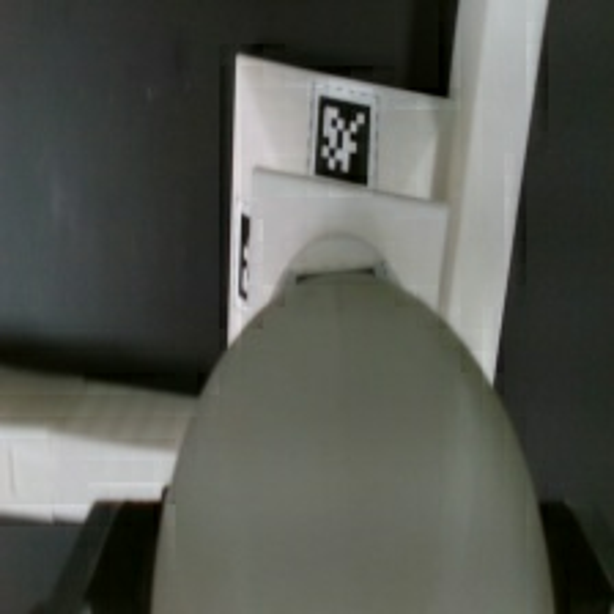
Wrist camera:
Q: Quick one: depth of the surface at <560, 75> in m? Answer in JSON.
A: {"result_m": 0.180}
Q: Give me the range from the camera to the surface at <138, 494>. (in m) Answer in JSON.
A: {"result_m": 0.174}
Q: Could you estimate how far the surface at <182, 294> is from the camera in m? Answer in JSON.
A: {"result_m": 0.192}
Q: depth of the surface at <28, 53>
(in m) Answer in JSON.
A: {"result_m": 0.174}
